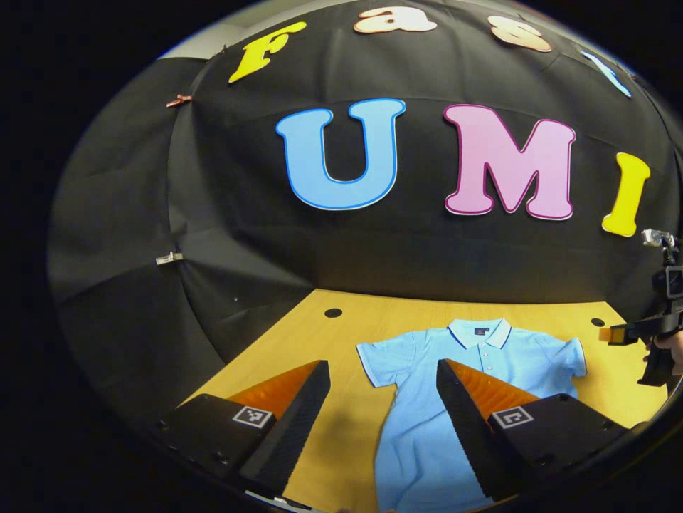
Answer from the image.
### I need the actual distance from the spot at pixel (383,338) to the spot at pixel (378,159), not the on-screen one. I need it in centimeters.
46.9

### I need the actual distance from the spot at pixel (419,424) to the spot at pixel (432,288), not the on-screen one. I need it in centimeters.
44.4

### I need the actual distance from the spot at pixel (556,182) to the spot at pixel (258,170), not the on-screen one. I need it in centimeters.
78.3

